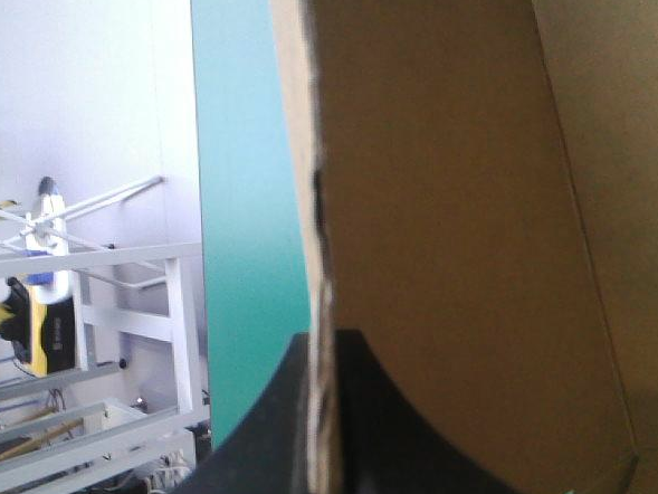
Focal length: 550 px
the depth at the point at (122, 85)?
Roughly 84.9 in.
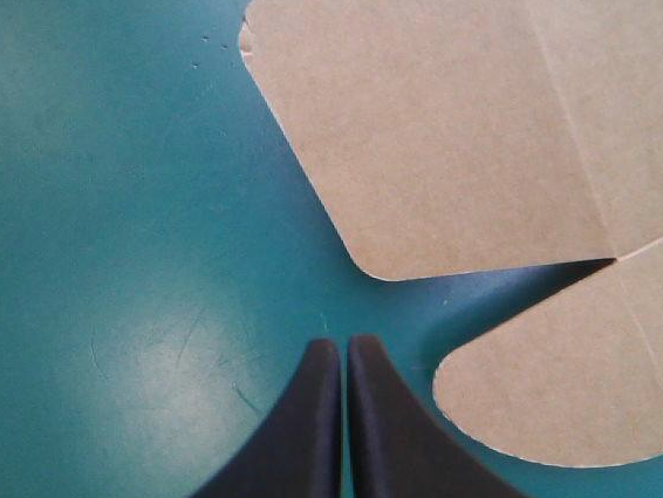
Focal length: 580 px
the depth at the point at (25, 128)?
Roughly 11.5 in.
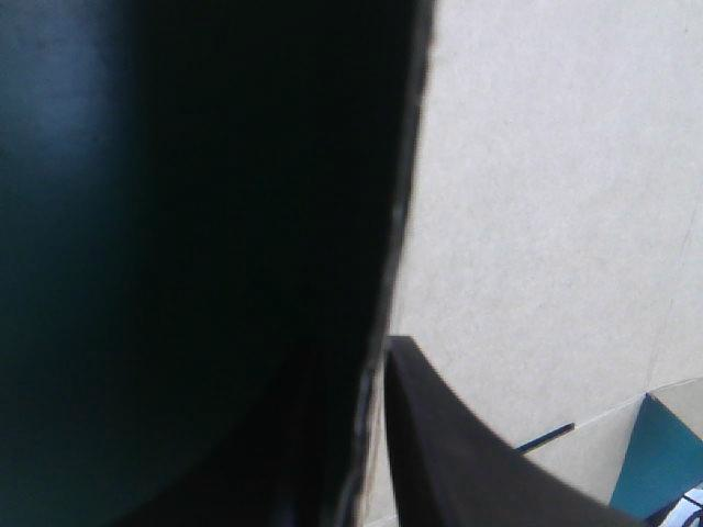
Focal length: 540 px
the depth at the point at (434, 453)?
Roughly 2.9 in.
